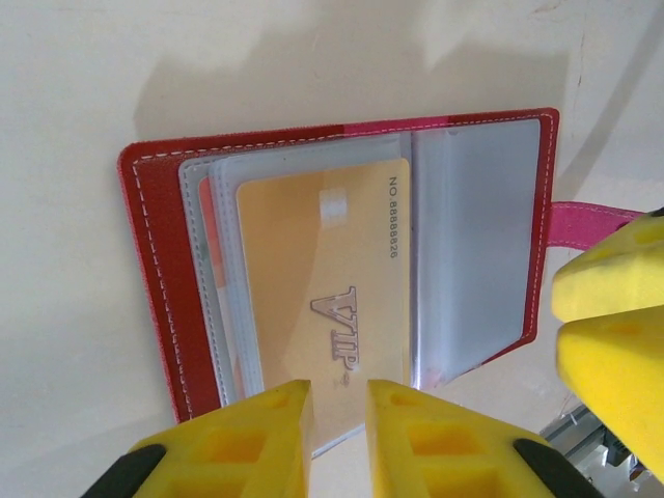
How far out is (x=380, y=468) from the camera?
6.7 cm

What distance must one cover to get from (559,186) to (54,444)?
0.673 feet

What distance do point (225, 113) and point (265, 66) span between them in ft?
0.051

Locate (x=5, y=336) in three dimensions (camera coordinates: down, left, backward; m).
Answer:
(0.018, 0.068, -0.084)

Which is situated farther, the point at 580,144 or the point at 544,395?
the point at 544,395

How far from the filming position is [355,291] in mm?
117

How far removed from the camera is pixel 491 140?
141mm

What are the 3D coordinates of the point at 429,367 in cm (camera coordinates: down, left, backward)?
(4.4, -3.5, -14.9)

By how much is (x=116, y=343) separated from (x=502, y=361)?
0.167 metres

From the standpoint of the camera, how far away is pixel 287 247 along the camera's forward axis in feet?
0.334

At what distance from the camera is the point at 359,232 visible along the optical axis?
0.370 ft

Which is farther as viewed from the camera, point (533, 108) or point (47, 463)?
point (533, 108)

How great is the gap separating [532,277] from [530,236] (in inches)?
0.80

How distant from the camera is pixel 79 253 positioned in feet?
0.286

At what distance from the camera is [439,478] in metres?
0.057

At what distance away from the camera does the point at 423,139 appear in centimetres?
12.5

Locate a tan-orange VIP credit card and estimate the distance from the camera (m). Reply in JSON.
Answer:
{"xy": [322, 280], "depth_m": 0.110}
